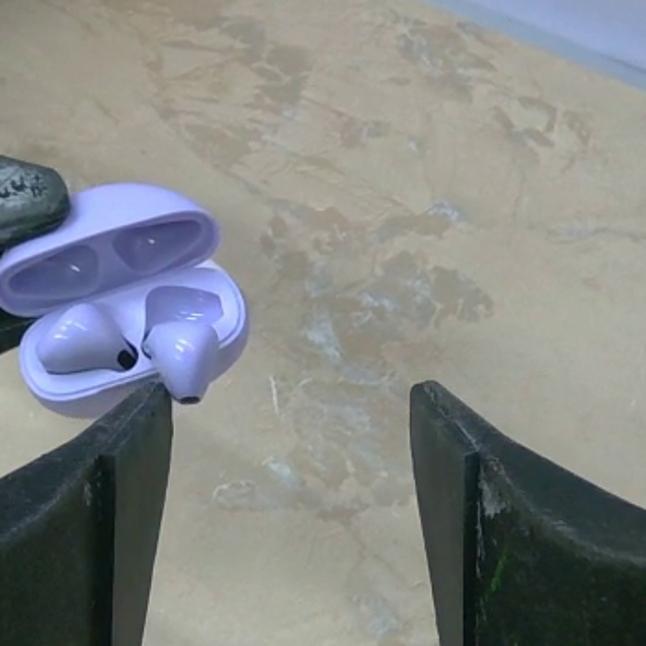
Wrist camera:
the small lilac earbud at (85, 338) grip opening - 17 millimetres
the lilac charging case distance from lens - 150 millimetres
the small lilac earbud at (85, 338) depth value - 145 millimetres
